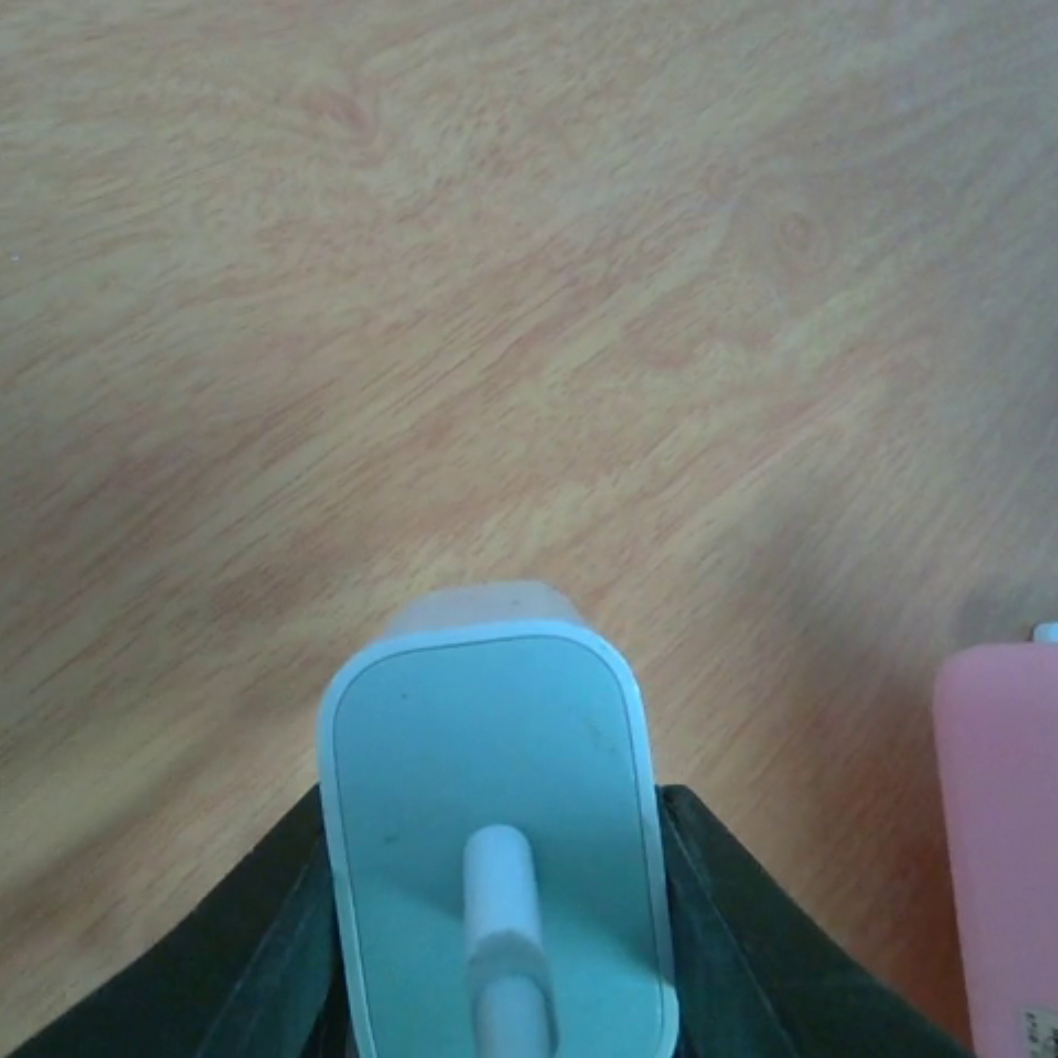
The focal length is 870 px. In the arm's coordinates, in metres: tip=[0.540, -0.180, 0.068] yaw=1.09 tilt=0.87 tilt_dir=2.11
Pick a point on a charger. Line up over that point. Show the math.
Charger: at (486, 772)
Where the gripper would land: (505, 828)
Error right in the image ≈ -0.015 m
Error up in the image ≈ 0.007 m
Image right, in the arm's axes = (cos(yaw), sin(yaw)) = (cos(1.09), sin(1.09)) = (0.462, 0.887)
Image up, in the arm's axes = (-sin(yaw), cos(yaw)) = (-0.887, 0.462)
Move = error right × image right + error up × image up = -0.015 × (0.462, 0.887) + 0.007 × (-0.887, 0.462) = (-0.013, -0.010) m
Target = tip + move = (0.540, -0.180) + (-0.013, -0.010) = (0.527, -0.190) m
Length of the move = √((-0.013)² + (-0.010)²) = 0.016 m
Lined up before the move (within 0.02 m)? 0.016 < 0.02, so yes
